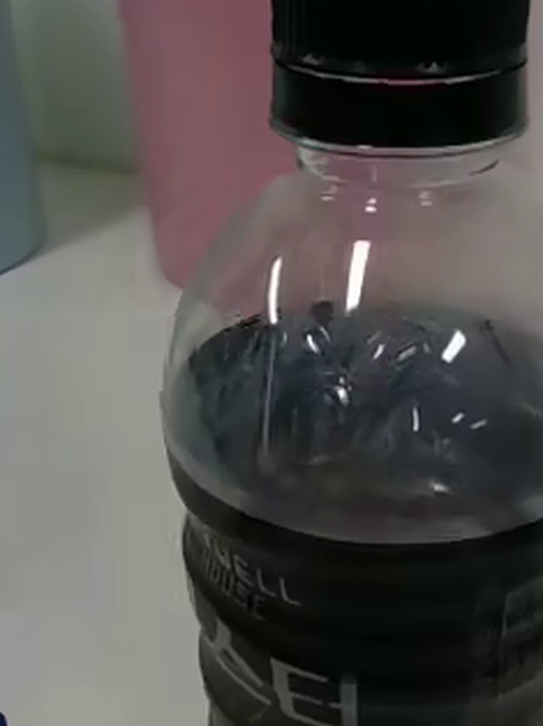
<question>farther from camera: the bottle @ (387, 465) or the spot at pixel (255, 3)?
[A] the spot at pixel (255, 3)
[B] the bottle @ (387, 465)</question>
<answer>A</answer>
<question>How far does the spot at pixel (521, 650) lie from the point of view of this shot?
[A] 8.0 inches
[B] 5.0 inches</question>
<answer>B</answer>
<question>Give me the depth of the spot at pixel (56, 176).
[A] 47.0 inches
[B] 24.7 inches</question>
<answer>B</answer>
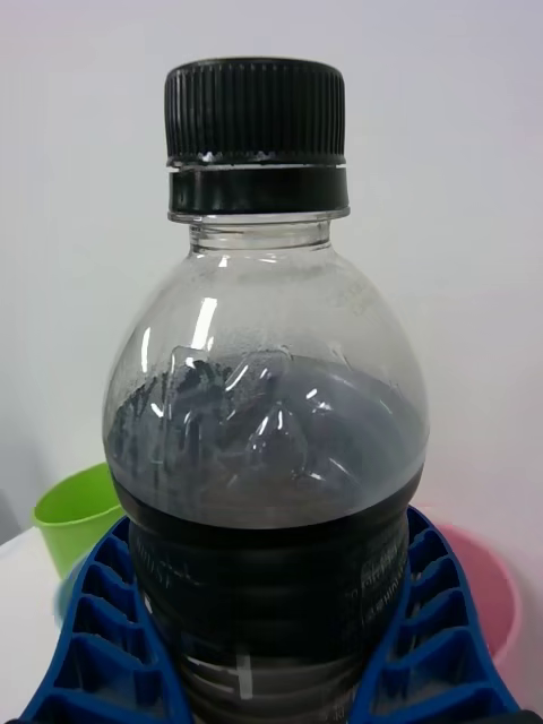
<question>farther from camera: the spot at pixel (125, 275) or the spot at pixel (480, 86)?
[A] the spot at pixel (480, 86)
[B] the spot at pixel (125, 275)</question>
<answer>B</answer>
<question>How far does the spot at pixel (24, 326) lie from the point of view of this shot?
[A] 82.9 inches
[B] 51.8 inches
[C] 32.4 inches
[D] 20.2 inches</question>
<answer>C</answer>
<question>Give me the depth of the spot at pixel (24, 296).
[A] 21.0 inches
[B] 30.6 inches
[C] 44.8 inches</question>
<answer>B</answer>
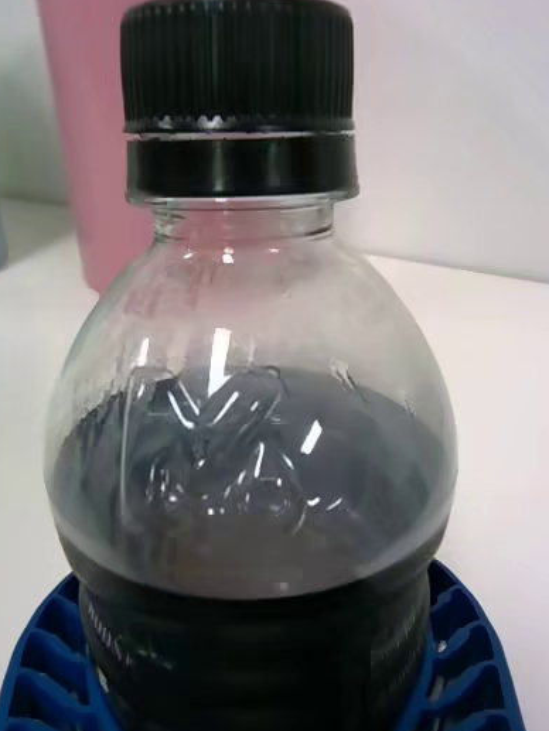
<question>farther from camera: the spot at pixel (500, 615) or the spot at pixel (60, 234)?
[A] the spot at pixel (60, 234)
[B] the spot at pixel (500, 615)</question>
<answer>A</answer>
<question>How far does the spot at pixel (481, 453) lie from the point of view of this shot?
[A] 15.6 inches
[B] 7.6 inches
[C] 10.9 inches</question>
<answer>C</answer>
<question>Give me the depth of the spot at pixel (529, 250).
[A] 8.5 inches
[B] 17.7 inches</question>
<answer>B</answer>
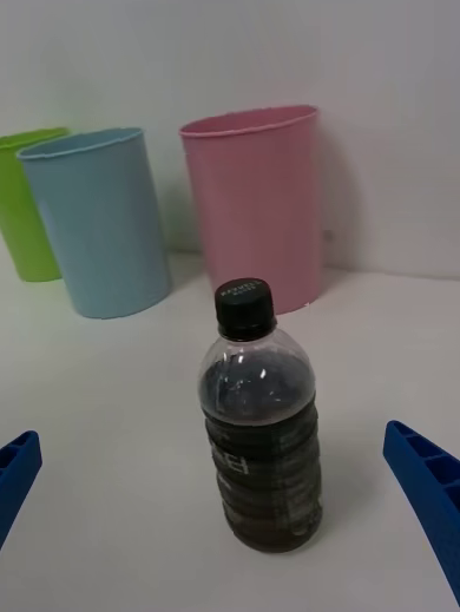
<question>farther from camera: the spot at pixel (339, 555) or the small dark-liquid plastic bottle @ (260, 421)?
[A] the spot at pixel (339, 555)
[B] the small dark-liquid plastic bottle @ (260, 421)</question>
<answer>A</answer>
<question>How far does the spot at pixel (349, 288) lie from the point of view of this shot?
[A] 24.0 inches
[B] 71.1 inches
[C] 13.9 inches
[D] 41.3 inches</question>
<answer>A</answer>
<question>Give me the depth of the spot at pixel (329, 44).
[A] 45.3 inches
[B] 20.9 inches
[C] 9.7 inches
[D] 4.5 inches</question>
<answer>B</answer>
